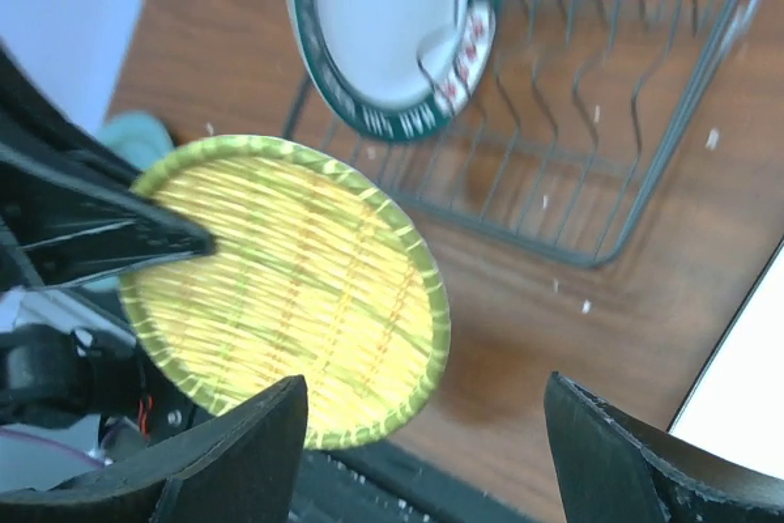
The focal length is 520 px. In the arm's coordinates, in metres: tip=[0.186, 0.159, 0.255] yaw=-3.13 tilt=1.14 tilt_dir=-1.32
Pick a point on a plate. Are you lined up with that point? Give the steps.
Plate: at (361, 46)
Where the gripper would land if lowered straight down: (580, 410)
Offset right in the image ≈ -0.099 m
Offset up in the image ≈ 0.227 m
Image right, in the arm's axes = (cos(yaw), sin(yaw)) = (cos(-3.13), sin(-3.13)) = (-1.000, -0.012)
Image up, in the arm's axes = (-sin(yaw), cos(yaw)) = (0.012, -1.000)
Move = offset right × image right + offset up × image up = -0.099 × (-1.000, -0.012) + 0.227 × (0.012, -1.000) = (0.102, -0.226) m
New position = tip + move = (0.186, 0.159) + (0.102, -0.226) = (0.288, -0.067) m
Distance to move = √(0.102² + (-0.226)²) = 0.248 m
Lined up (within 0.02 m)? 0.248 ≥ 0.02, so no
